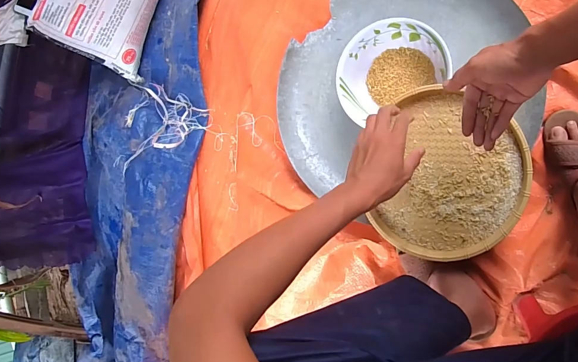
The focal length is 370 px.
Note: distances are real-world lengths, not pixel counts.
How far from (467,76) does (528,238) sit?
1.119ft

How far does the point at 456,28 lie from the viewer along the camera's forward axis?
1.854 ft

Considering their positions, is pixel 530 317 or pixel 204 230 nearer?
pixel 530 317

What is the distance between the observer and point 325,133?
0.700 m

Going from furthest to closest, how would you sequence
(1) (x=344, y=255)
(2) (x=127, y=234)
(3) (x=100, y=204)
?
(3) (x=100, y=204) > (2) (x=127, y=234) > (1) (x=344, y=255)

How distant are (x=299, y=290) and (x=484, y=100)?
1.678 feet

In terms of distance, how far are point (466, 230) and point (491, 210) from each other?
0.173ft

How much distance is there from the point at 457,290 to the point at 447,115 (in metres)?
0.282

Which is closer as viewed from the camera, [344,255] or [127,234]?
[344,255]

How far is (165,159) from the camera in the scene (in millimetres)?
896

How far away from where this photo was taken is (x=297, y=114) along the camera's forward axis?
71.4 centimetres

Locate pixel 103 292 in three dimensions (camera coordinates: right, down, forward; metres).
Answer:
(-0.623, 0.354, 1.041)

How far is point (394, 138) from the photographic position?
46.2 cm

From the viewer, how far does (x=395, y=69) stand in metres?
0.615

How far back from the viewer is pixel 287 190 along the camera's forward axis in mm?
722

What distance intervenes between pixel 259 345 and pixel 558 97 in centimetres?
57.0

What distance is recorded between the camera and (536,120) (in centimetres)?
45.8

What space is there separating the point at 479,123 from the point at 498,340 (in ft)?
1.412

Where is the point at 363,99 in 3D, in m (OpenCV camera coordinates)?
(0.129, -0.146, 0.630)

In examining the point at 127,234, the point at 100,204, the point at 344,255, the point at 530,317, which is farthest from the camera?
the point at 100,204

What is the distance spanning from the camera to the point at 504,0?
48.3 cm

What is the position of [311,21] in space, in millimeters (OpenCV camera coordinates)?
(35, -329, 709)
